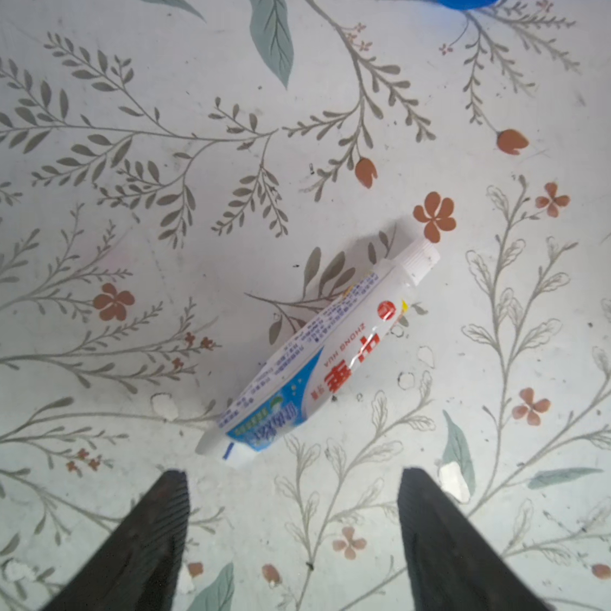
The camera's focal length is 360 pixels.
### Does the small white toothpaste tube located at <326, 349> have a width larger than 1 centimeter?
Yes.

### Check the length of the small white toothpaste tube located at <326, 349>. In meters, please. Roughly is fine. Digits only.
0.10

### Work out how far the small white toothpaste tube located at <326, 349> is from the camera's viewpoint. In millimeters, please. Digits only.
124

